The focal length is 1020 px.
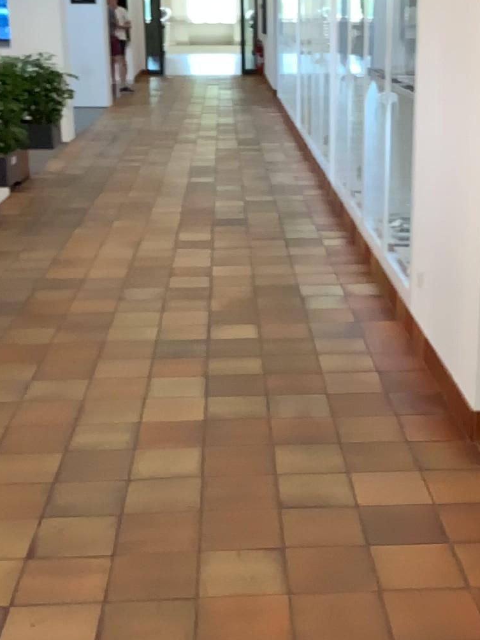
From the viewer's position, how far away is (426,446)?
3767mm

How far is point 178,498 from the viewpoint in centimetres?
343

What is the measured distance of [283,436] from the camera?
3891 mm

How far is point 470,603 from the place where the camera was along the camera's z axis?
2.77 meters

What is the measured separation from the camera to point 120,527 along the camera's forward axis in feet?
10.6

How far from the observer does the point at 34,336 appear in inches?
199

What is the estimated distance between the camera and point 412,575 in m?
2.93

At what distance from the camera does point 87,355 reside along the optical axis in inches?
188

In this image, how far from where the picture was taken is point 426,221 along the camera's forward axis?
14.5ft
